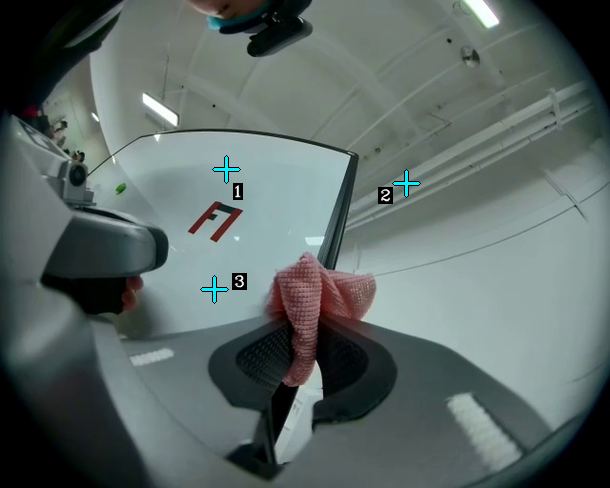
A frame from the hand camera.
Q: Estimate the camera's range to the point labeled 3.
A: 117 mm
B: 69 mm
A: A
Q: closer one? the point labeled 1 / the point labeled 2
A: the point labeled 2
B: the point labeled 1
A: B
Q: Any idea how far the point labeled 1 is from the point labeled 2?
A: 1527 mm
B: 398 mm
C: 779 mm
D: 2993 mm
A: A
